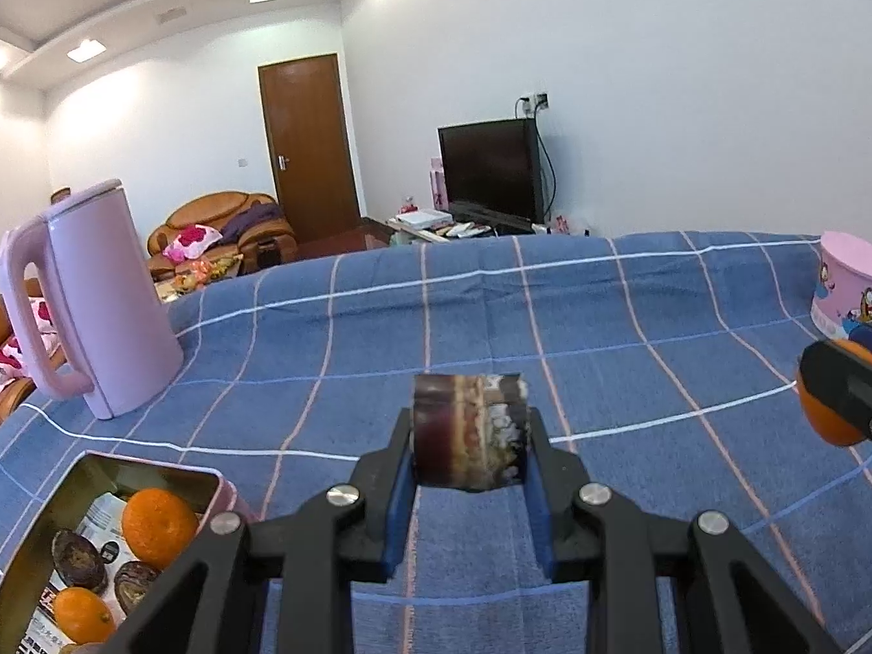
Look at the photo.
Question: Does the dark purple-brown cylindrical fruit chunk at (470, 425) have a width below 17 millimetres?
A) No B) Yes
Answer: A) No

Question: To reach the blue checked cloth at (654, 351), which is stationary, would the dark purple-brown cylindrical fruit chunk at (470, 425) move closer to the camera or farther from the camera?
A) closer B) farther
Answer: B) farther

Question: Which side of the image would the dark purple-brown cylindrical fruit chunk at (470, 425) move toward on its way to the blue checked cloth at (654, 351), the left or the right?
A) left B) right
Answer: B) right

